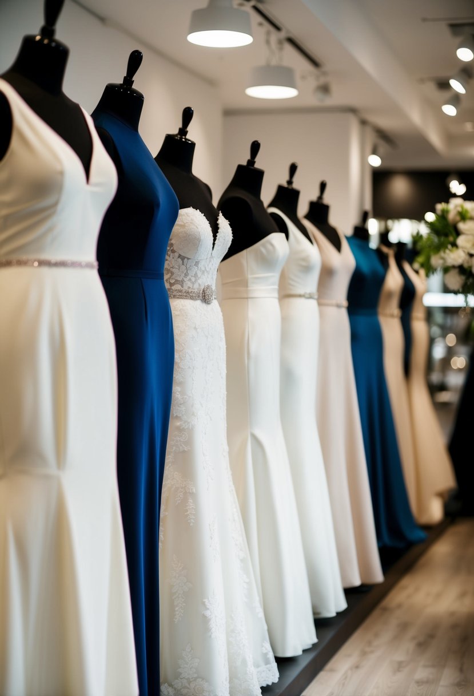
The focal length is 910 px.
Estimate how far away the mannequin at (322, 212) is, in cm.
453.9
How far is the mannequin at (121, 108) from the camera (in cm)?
252.1
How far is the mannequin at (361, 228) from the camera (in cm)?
542.2
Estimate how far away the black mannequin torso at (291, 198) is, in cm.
397.7
